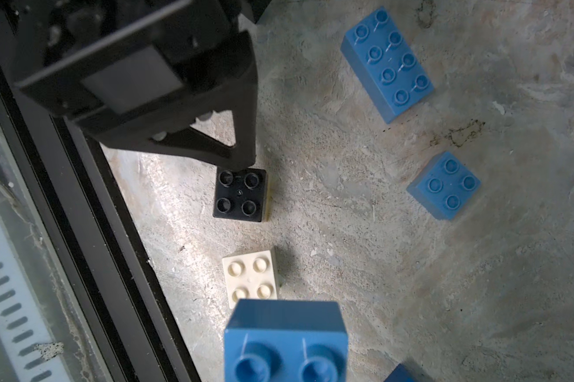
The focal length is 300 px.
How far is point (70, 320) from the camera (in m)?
0.230
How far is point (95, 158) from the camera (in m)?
0.225
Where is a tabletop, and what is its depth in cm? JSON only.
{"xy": [533, 291], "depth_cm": 22.2}
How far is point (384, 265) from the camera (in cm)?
22.4
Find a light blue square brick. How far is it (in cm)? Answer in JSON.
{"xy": [445, 186], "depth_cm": 20.1}
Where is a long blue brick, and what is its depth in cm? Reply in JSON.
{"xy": [286, 335], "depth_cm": 8.3}
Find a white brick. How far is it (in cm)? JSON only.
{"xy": [252, 277], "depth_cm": 19.2}
